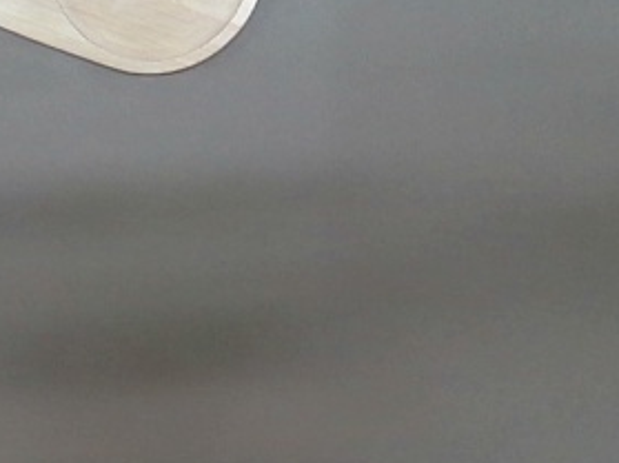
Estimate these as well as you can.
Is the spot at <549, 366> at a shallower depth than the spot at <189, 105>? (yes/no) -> no
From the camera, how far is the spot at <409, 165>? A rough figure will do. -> 22 inches
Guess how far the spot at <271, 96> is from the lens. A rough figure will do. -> 21 inches
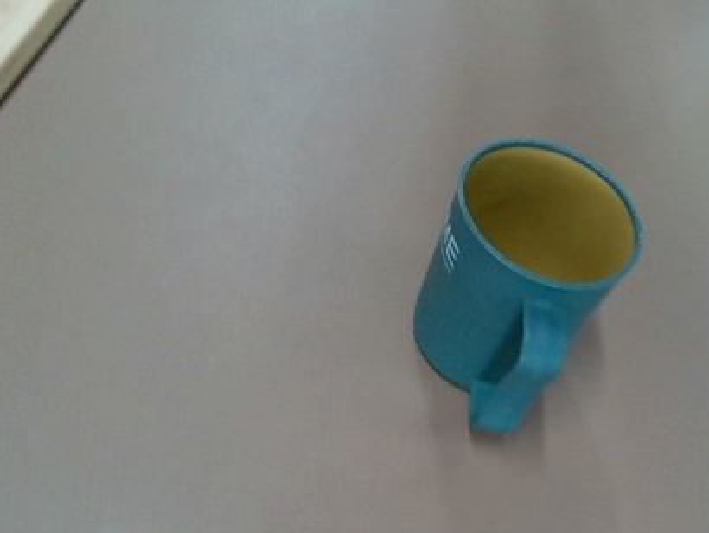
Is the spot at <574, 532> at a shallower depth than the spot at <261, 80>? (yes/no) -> yes
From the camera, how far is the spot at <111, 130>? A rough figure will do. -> 15 inches
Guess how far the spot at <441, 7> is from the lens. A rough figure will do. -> 21 inches
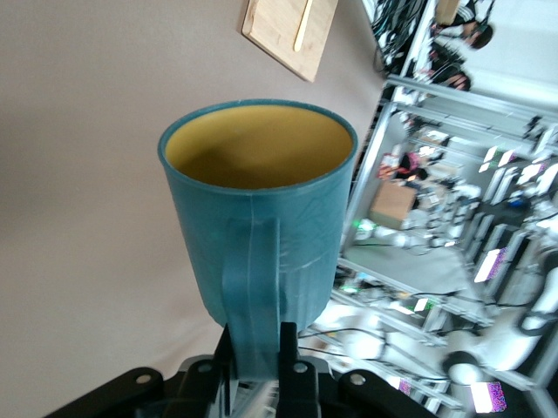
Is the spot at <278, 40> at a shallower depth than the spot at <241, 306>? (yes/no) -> no
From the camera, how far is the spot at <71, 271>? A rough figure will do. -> 16 inches
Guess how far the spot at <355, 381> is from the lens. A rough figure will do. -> 4 inches
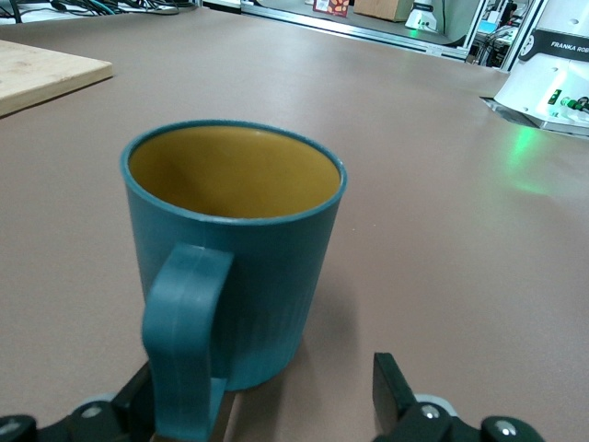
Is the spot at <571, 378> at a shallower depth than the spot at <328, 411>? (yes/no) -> no
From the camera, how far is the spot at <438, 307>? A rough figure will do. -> 9 inches
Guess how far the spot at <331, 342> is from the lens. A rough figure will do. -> 7 inches
